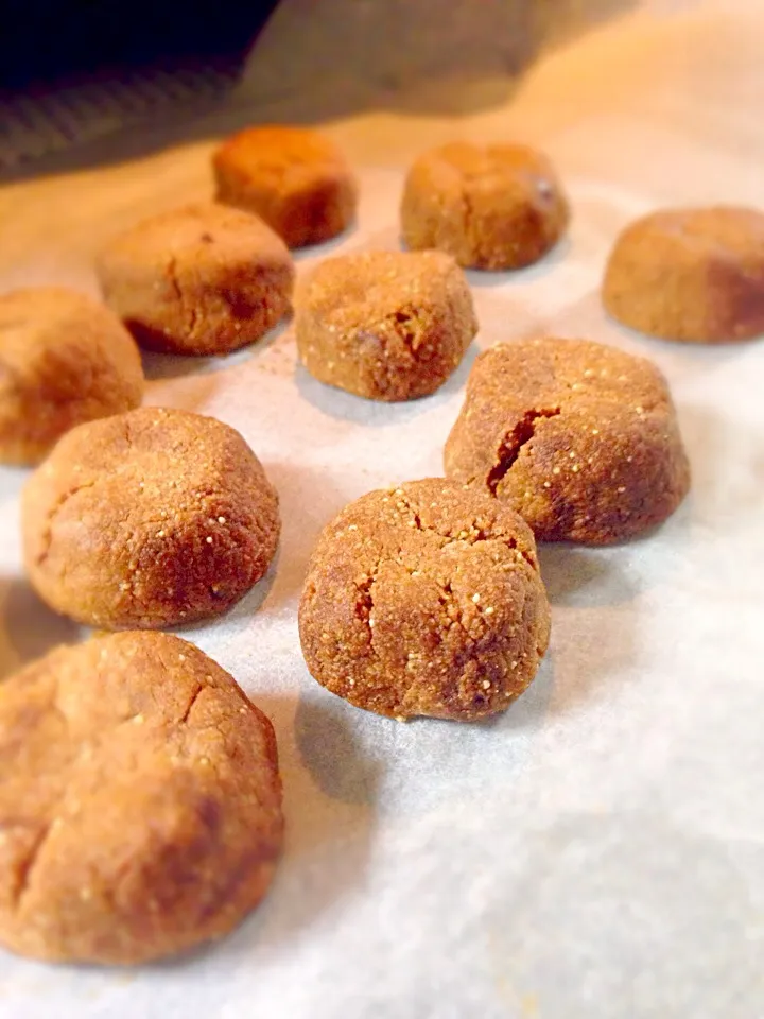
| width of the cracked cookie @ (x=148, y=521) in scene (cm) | 4.4 |
